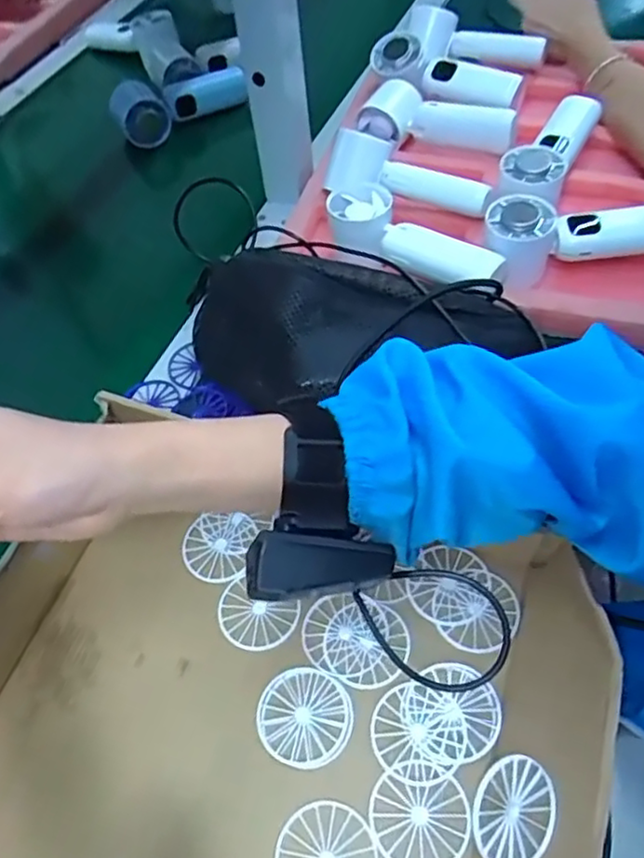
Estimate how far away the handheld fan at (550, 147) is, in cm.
57.3
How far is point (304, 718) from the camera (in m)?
0.362
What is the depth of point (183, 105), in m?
0.713
